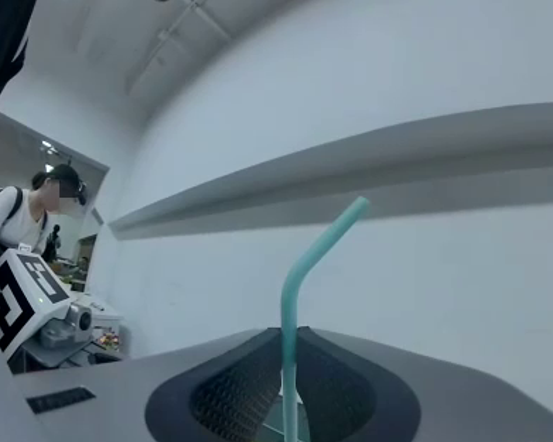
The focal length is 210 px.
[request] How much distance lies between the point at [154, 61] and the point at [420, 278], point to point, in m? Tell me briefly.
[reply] Going straight from the point at [154, 61] to the point at [420, 278] covers 2.758 m.
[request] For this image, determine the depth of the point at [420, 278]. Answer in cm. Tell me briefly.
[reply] Looking through the camera, the point at [420, 278] is about 40.4 cm away.
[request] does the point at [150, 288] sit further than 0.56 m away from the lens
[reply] yes
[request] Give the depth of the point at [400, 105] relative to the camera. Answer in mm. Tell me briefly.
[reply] The z-distance from the camera to the point at [400, 105] is 396 mm.
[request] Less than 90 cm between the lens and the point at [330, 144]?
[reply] yes
